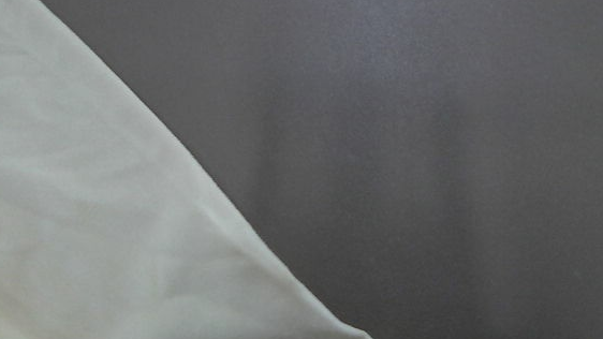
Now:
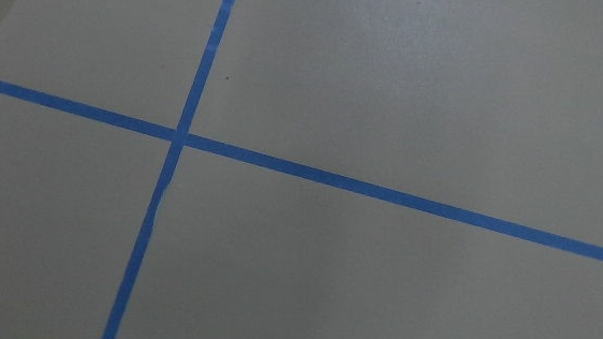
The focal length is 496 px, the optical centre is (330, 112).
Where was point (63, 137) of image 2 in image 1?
out of view
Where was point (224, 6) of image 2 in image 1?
out of view
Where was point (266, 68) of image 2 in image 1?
out of view
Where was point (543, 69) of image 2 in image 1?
out of view
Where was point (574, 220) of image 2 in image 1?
out of view
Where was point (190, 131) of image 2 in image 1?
out of view
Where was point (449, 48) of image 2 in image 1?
out of view
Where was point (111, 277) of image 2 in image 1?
out of view
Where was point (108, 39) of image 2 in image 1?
out of view
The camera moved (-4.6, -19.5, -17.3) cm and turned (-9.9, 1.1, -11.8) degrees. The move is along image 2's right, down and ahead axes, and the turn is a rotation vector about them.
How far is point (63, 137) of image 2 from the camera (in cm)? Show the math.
Same point in image 1: out of view, so can't triangulate
Depth by eye ≈ 39.2 cm
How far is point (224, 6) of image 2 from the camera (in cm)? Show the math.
Same point in image 1: out of view, so can't triangulate
Depth by eye ≈ 41.9 cm
